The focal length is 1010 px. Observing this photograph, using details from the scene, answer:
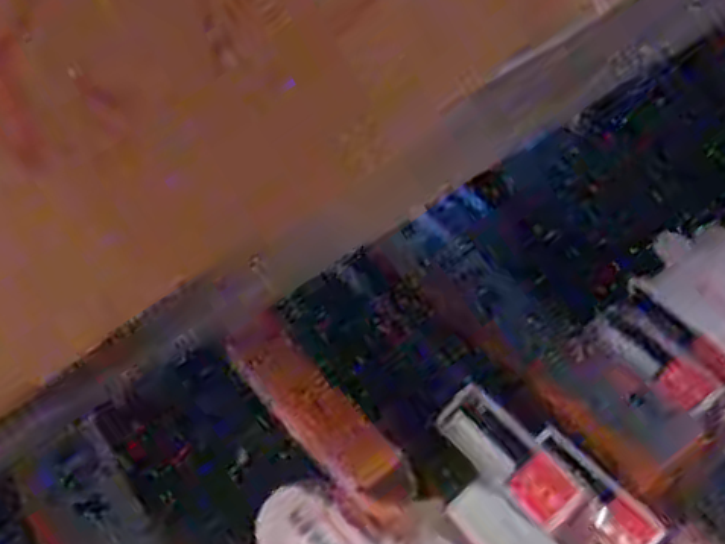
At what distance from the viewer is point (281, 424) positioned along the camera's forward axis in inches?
18.68

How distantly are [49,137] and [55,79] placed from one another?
2.7 cm

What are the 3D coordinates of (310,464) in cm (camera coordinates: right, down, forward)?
(-2.4, 9.0, 46.5)

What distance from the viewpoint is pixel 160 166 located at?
49.5 centimetres

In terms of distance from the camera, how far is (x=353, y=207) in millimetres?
533

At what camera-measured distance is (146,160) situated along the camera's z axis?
0.491 m

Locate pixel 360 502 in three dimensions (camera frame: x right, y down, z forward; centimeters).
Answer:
(-0.1, 10.5, 45.0)

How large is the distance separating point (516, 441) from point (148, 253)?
0.195m

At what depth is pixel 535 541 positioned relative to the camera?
0.430 m

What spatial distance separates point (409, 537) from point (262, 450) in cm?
8.0

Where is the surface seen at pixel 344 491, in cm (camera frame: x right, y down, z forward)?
(-0.8, 10.1, 45.6)

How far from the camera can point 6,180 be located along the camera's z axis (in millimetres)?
469

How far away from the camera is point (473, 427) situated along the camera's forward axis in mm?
461

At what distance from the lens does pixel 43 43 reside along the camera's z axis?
0.479 m

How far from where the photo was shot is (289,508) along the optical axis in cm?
45.2
